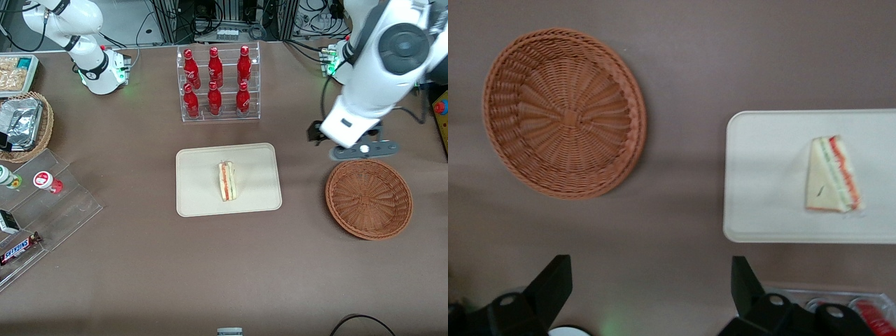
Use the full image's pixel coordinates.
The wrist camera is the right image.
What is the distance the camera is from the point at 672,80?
1.621 feet

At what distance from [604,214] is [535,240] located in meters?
0.175

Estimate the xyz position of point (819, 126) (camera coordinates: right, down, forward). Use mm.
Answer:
(269, -83, 499)

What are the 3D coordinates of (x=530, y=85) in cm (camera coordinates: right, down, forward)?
(-26.6, -15.9, 50.0)

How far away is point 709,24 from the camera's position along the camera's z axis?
1.534ft

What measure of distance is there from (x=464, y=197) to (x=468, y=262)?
162mm

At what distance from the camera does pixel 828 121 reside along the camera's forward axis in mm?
496

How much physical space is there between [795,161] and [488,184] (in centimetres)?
62.9

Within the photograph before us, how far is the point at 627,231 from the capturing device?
579 millimetres

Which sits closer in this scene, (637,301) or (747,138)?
(747,138)

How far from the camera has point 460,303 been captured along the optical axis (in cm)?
65.2

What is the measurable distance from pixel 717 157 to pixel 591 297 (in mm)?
436

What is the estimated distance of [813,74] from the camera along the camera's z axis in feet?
1.571

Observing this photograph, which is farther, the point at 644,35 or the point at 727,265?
the point at 727,265

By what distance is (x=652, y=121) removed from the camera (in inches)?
20.28

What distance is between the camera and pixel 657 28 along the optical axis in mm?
474

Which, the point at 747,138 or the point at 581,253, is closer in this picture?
the point at 747,138
